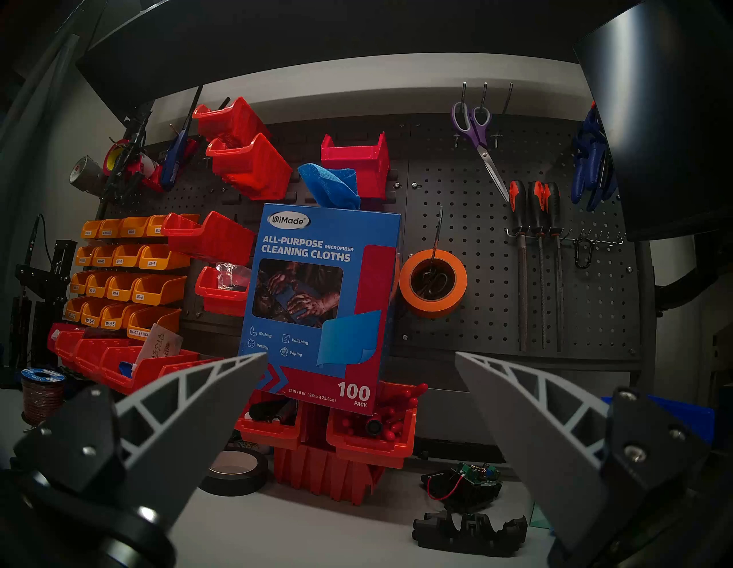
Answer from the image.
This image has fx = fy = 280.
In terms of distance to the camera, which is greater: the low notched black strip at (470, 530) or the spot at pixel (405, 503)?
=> spot at pixel (405, 503)
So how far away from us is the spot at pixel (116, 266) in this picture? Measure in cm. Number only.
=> 57.9
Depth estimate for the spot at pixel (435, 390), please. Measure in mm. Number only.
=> 452
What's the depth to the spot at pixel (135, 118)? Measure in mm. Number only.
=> 797
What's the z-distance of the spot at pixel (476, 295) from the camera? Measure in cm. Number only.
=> 49.5
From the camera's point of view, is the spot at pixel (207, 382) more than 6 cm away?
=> Yes
